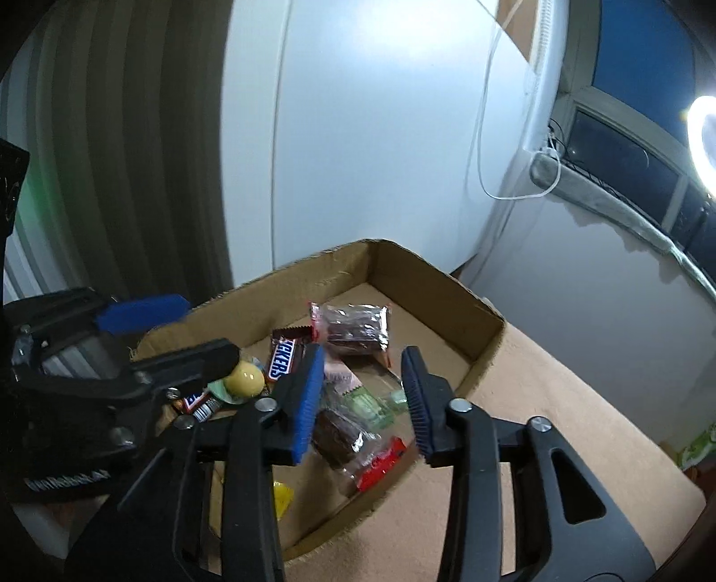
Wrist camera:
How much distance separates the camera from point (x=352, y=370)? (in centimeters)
The scene depth at point (x=352, y=370) is 22.5 centimetres.
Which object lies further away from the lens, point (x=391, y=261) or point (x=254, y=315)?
Out of point (x=391, y=261) and point (x=254, y=315), the one further from the camera is point (x=391, y=261).
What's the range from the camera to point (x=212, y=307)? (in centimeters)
The distance from the camera to point (x=212, y=307) comes out to 18.1 centimetres.
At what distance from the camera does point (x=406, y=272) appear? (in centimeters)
In this image, the depth of point (x=406, y=272) is roughly 27.8 centimetres.
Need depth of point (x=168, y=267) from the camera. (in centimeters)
Looking through the camera, point (x=168, y=267) is about 26.9 centimetres away.
